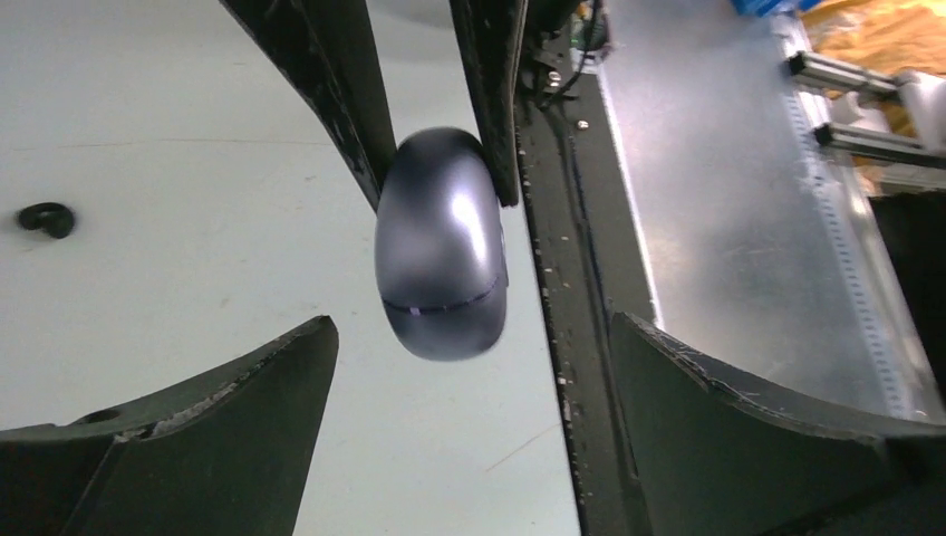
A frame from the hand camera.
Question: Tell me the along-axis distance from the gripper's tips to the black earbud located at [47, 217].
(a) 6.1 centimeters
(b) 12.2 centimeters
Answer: (b)

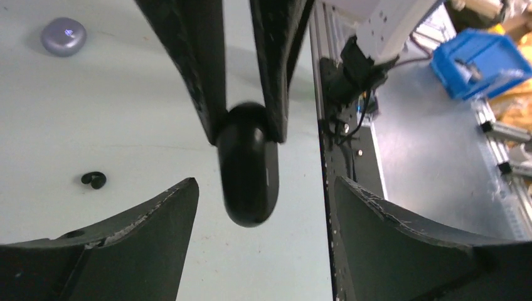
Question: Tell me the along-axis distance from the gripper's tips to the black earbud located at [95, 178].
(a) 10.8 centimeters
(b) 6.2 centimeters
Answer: (a)

